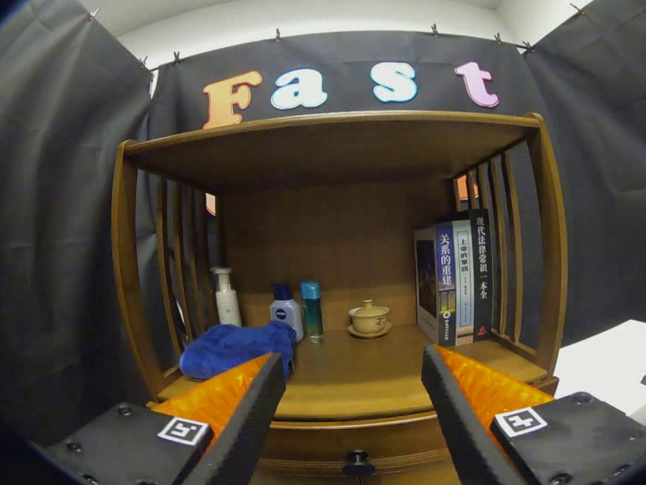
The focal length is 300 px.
Estimate, in the real 3D scene, the distance from the white-and-blue bottle at [286, 311] to the saucer at [370, 334]. Answer in inches. Answer: That's roughly 6.9 inches.
please estimate depth for the blue cloth at [236, 349]
Answer in inches. Answer: I'd say 16.3 inches.
please estimate depth for the white pump bottle at [226, 297]
Answer in inches. Answer: Depth: 22.7 inches.
Any idea how far the white pump bottle at [226, 297] is from the blue cloth at [236, 349]? Answer in inches. Answer: I get 7.2 inches.
Compare the depth of the drawer at [351, 446] and the saucer at [370, 334]; which is closer to the camera? Answer: The nearer one is the drawer.
Figure out whether point [351, 184] or point [285, 153] is nearer the camera. Answer: Pretty sure it's point [285, 153].
Can you tell me which is farther away, the white-and-blue bottle at [286, 311] or point [369, 66]? Answer: point [369, 66]
How far from the camera would you say point [475, 306] is? Answer in inches. Answer: The camera is 18.0 inches from point [475, 306].
